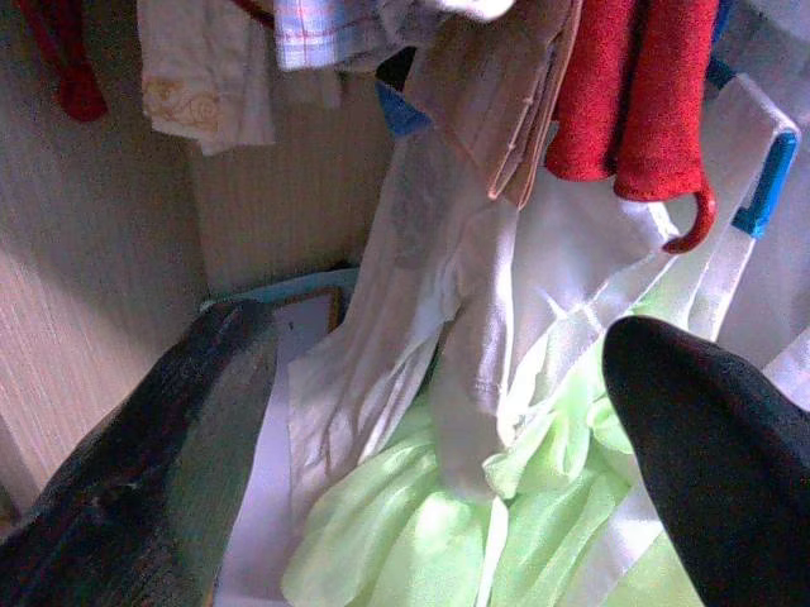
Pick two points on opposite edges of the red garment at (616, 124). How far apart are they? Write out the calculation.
Real size ≈ 4.2 cm
Edges: (560, 124), (699, 126)
Size in pixels = √((699 − 560)² + (126 − 124)²) = 139 px
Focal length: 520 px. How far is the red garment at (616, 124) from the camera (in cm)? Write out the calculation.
Distance from the camera = focal length × real size ÷ size in pixels = 520 × 4.2 ÷ 139 = 15.7 cm
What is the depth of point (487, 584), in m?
0.316
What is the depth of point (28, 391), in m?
0.378
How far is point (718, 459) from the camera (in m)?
0.069
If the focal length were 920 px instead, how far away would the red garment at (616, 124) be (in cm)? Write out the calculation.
Distance from the camera = focal length × real size ÷ size in pixels = 920 × 4.2 ÷ 139 = 27.8 cm
